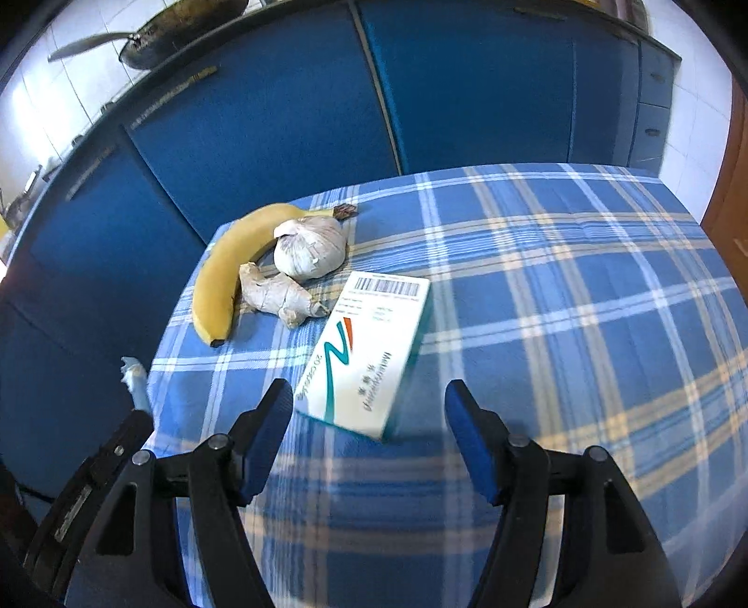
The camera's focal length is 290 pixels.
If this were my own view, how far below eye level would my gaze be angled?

51 degrees.

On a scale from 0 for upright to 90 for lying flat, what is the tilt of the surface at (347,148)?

1 degree.

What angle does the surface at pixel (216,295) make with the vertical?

50 degrees.

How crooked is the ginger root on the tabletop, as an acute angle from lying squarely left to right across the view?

36 degrees.

